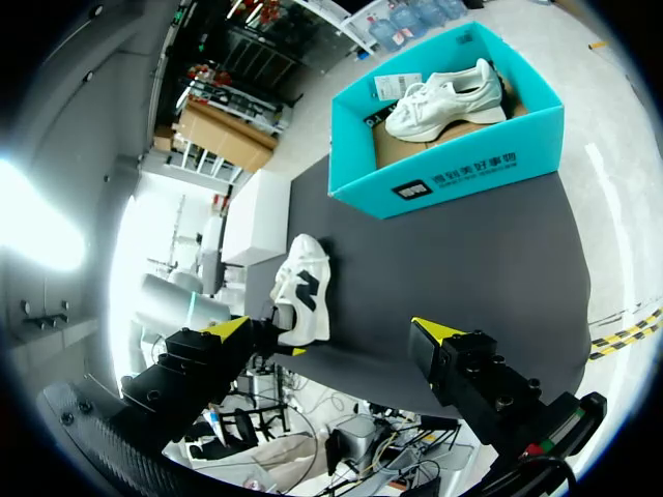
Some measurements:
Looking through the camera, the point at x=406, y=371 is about 35.4 cm away.
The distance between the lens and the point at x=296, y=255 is 54.2 cm.
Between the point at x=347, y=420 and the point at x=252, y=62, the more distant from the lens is the point at x=252, y=62.
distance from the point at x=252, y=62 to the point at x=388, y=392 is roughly 480.7 cm
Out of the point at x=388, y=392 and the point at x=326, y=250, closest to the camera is the point at x=388, y=392.
